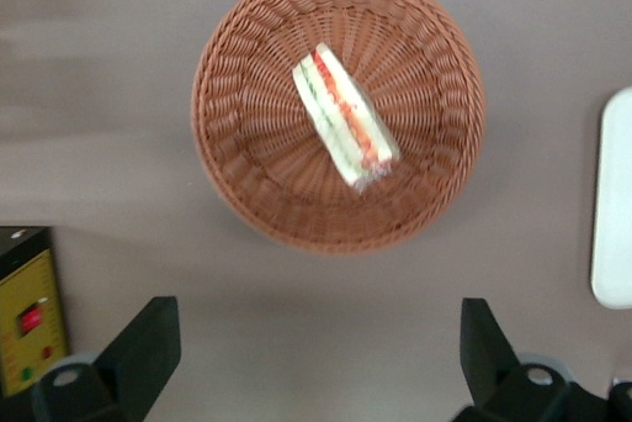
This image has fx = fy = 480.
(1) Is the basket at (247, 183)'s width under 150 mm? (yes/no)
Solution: No
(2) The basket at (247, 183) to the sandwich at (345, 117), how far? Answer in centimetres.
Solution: ~15.4 cm
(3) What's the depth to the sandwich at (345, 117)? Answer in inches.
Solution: ~17.3 in
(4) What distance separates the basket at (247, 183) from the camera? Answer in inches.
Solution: ~20.6 in
